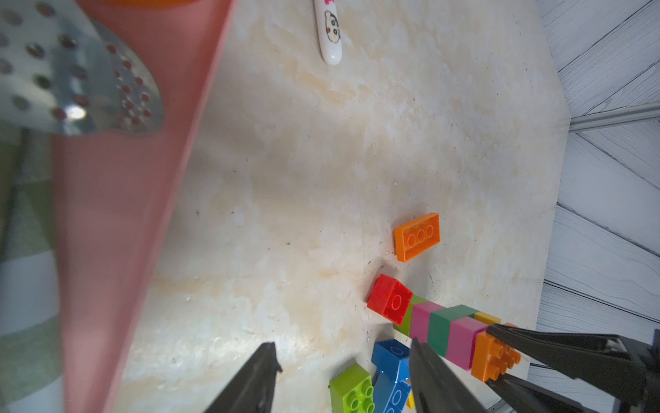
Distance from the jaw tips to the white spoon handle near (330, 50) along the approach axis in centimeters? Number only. 12.8
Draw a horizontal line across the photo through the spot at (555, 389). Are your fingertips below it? no
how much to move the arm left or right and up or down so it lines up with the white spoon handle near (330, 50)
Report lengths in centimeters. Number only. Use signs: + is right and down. [-0.5, -11.3]
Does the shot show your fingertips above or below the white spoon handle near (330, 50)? below
